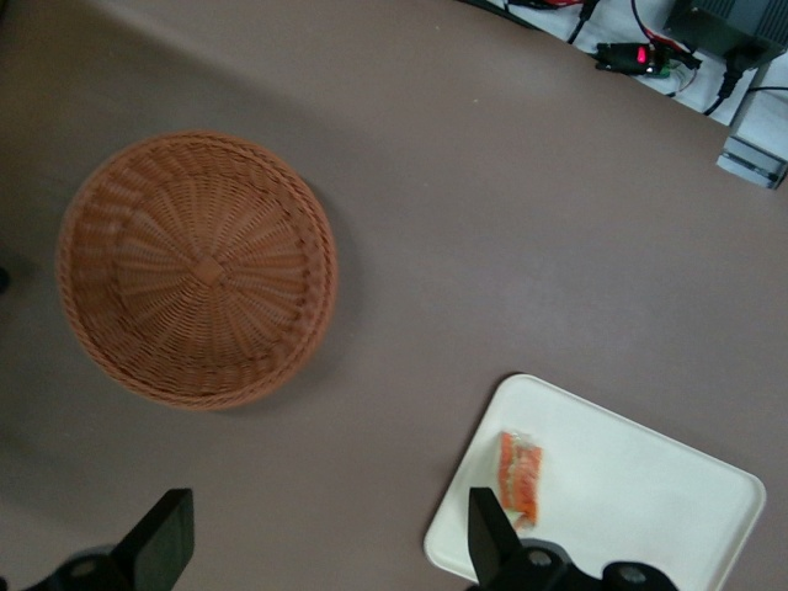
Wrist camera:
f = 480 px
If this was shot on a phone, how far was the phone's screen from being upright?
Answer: 86 degrees
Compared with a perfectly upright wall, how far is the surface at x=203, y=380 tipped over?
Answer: 42 degrees
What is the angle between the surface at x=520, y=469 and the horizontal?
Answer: 69 degrees
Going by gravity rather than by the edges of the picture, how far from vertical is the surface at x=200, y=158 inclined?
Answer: 35 degrees
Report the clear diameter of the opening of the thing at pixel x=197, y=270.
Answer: 10.8 inches
